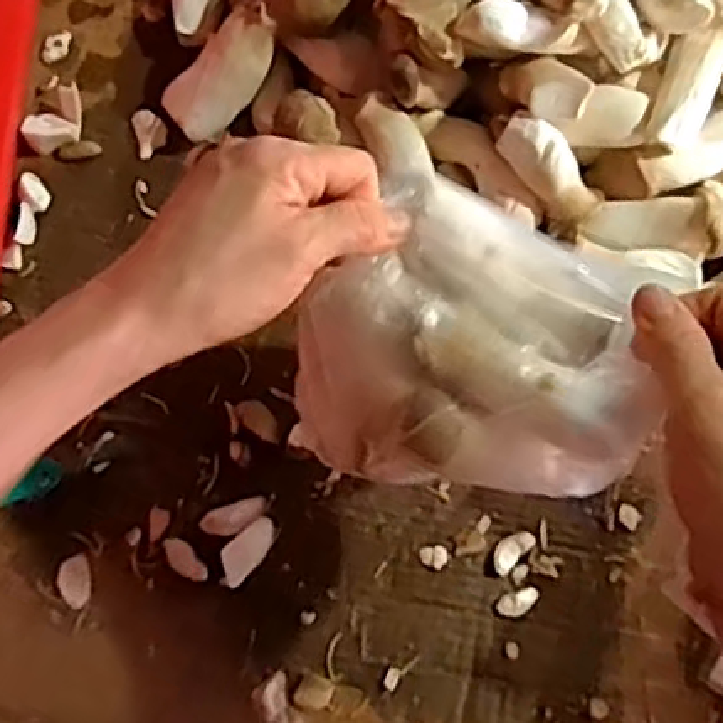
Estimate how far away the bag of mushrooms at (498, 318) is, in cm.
38.2
